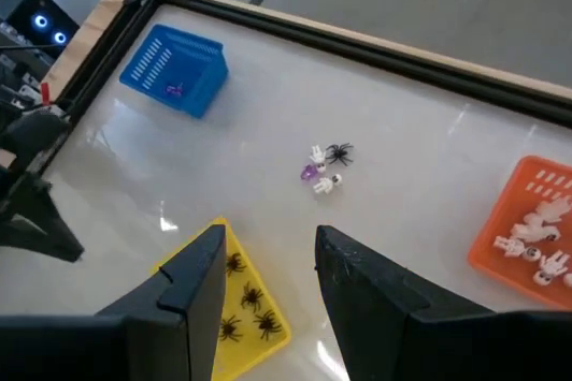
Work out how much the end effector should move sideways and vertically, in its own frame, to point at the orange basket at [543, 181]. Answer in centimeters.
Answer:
Right 26 centimeters, down 5 centimeters
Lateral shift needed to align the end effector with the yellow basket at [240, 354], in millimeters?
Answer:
Left 17 millimeters
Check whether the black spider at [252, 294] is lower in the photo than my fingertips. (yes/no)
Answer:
Yes
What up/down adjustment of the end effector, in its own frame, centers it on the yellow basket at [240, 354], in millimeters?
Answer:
Down 262 millimeters
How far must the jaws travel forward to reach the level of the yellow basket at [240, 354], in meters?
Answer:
About 0.21 meters
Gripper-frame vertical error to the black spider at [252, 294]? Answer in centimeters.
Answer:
Down 21 centimeters
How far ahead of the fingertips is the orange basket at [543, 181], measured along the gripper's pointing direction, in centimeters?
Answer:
About 20 centimeters
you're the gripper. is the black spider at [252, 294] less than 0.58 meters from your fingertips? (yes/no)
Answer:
Yes
